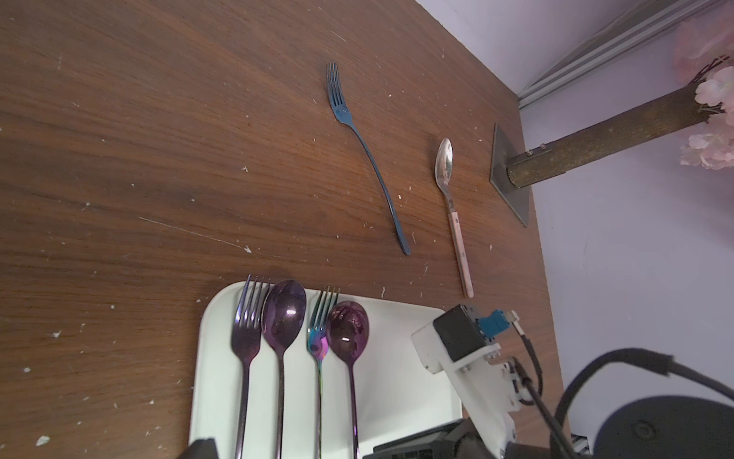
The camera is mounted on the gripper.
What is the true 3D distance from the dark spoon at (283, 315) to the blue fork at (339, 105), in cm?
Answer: 26.2
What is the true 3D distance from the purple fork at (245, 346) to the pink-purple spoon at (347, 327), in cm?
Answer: 9.8
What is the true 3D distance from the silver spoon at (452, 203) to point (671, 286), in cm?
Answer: 46.2
